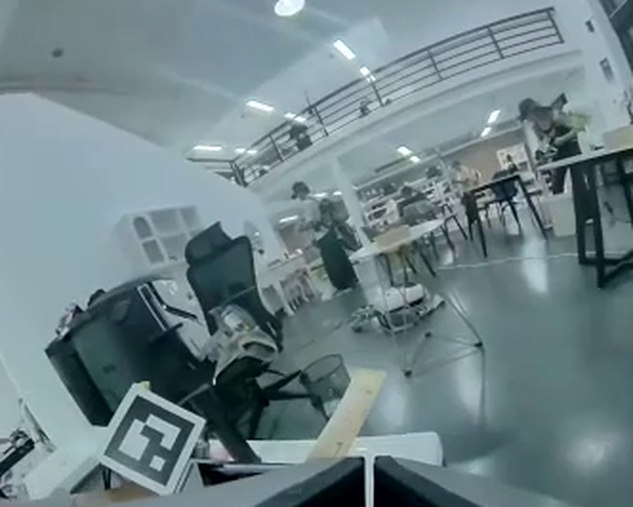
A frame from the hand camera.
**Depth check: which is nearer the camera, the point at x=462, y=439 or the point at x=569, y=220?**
point at x=462, y=439

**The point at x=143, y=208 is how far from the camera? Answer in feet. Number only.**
11.4

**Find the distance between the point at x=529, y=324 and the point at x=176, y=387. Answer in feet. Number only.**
7.3

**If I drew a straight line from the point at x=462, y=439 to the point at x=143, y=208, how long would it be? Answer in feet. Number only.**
13.0

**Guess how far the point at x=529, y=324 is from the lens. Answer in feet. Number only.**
4.4

